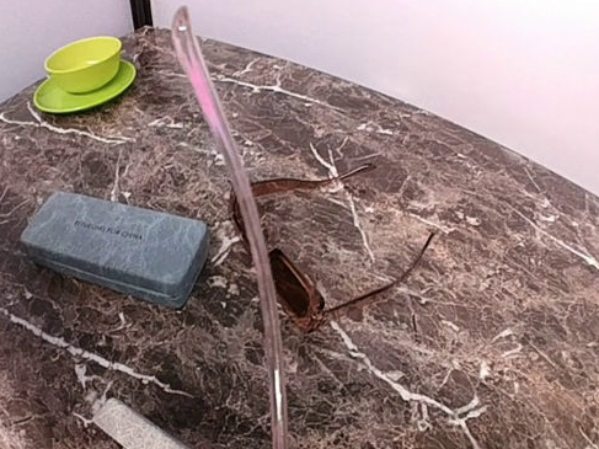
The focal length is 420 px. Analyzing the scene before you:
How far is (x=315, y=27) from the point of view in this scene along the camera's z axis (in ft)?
1.93

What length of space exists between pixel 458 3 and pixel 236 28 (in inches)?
14.50

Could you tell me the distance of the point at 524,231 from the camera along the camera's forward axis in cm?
40.3

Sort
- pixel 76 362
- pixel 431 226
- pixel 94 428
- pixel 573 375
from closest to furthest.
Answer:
1. pixel 94 428
2. pixel 76 362
3. pixel 573 375
4. pixel 431 226

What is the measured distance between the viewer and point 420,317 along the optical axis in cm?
32.4

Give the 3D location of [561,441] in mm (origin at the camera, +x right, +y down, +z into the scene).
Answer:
(205, 162, 252)

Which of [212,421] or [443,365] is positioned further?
[443,365]

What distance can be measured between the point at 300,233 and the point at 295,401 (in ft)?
0.51

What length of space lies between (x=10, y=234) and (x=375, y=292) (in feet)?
1.15

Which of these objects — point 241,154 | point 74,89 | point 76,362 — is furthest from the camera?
point 74,89

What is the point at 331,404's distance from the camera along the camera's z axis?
27.0 cm

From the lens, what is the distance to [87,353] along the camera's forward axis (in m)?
0.28

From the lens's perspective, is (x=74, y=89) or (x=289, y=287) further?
(x=74, y=89)

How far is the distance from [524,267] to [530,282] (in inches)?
0.68

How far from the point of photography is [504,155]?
1.624 ft

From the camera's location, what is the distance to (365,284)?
1.124 feet

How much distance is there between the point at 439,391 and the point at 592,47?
0.43 metres

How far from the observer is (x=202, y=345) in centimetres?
29.3

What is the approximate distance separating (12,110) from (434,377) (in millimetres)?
628

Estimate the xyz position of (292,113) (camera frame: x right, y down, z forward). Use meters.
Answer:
(-0.008, -0.136, 0.509)

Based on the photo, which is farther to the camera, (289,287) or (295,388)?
(289,287)

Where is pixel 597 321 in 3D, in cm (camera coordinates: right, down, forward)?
(28.9, 8.8, 33.1)

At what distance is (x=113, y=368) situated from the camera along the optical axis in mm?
272
